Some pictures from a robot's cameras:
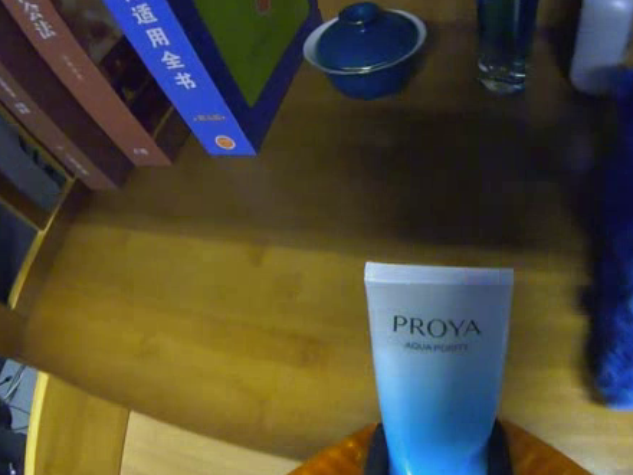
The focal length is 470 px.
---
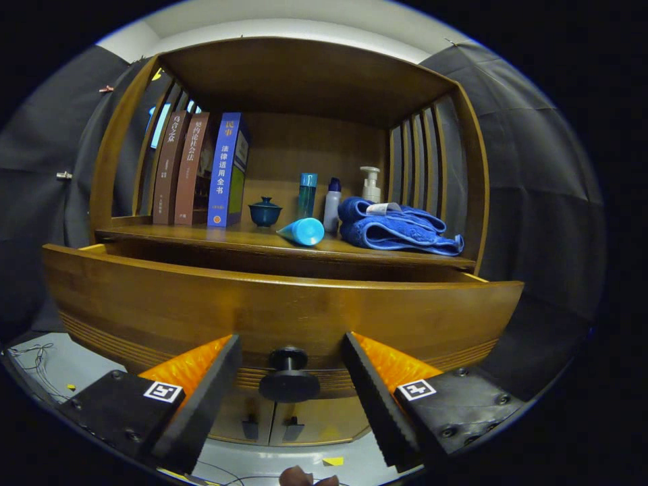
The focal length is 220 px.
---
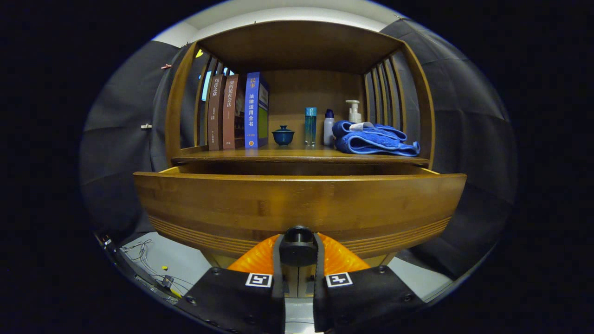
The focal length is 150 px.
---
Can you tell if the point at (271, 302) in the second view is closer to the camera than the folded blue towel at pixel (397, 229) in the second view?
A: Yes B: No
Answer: A
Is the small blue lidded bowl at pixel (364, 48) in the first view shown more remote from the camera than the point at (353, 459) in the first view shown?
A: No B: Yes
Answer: B
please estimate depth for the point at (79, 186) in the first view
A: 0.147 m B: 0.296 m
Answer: B
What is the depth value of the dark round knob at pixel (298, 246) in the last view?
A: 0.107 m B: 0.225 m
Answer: A
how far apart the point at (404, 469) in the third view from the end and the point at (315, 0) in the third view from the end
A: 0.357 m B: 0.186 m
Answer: A
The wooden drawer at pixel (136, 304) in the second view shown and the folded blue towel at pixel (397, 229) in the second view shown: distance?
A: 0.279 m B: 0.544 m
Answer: A
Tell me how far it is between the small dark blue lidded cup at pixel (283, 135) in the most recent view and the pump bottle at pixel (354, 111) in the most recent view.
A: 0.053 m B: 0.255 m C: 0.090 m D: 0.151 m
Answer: B
